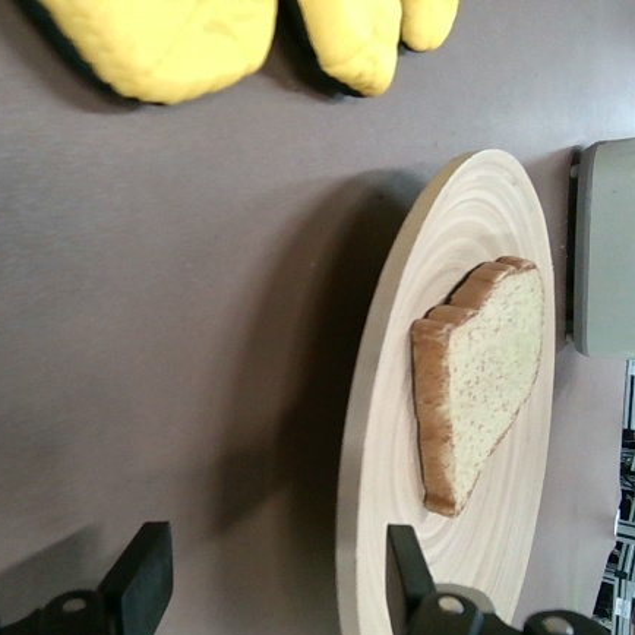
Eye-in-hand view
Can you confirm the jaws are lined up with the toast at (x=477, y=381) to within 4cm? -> no
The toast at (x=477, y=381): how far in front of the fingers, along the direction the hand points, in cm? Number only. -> 11.8
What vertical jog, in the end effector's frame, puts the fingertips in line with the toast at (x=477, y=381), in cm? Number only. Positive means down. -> -4.0
